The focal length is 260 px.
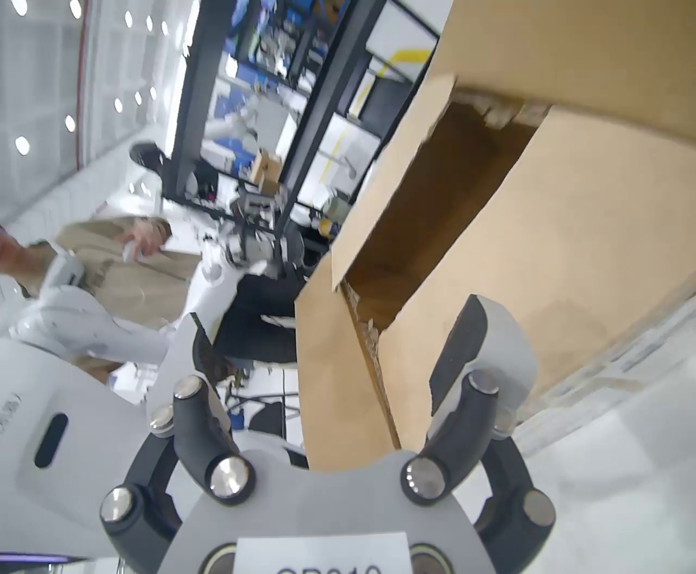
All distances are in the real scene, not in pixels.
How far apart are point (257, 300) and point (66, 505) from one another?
712mm

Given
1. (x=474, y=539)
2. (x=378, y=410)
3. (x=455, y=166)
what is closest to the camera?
(x=474, y=539)

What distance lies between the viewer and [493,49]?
19.1cm

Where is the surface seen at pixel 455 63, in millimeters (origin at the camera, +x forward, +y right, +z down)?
(231, 110, -212)

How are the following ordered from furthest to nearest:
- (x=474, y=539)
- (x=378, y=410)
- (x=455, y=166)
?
(x=455, y=166) > (x=378, y=410) > (x=474, y=539)

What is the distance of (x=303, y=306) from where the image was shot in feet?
1.381

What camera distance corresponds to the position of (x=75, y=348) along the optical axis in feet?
1.477

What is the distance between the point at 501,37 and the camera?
7.26 inches

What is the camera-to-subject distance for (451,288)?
0.198 metres

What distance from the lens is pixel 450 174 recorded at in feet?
1.102

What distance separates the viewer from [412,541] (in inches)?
1.93

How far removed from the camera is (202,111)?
751 millimetres

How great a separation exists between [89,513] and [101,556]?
7.7 centimetres

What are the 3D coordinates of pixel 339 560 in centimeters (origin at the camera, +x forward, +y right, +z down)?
(4.7, 0.0, 5.0)

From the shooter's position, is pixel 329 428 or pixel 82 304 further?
pixel 82 304

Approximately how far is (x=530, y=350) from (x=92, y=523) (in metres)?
0.519

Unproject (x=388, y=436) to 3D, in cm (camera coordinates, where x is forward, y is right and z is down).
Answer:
(21.0, 3.9, 11.9)

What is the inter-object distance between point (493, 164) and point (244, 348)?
87.5 cm

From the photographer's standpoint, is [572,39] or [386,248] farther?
[386,248]

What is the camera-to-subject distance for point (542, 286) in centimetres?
14.1

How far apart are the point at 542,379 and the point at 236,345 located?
2.982 feet

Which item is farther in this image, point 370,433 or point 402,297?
point 402,297

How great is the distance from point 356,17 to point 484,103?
77.3 cm
